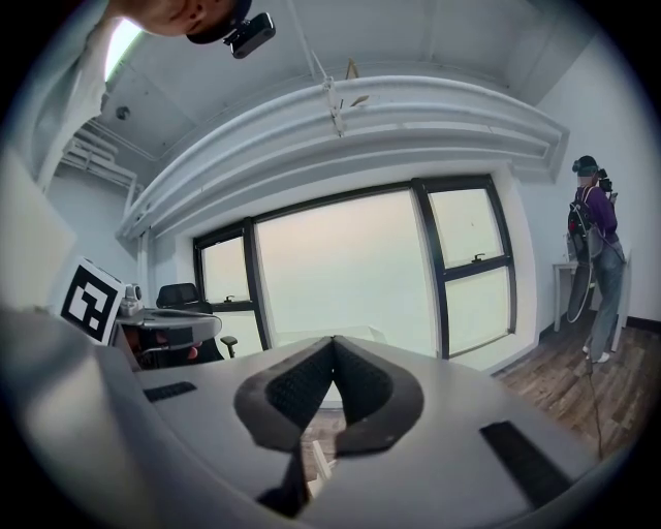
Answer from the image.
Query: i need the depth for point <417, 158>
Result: 39.3 inches
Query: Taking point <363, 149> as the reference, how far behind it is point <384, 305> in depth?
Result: 9.5 inches
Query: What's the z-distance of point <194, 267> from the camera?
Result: 63.3 inches
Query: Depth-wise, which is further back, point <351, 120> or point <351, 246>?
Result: point <351, 246>
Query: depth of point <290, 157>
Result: 43.4 inches
